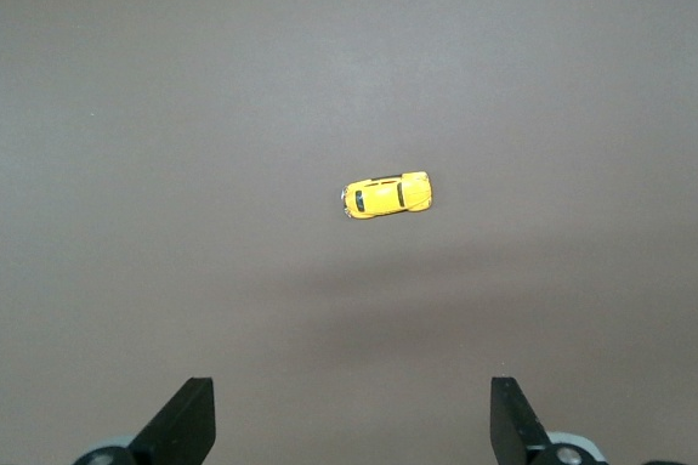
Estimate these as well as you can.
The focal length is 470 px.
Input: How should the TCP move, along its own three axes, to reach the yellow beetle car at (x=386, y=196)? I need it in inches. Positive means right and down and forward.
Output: +0.5, -1.6, +16.0
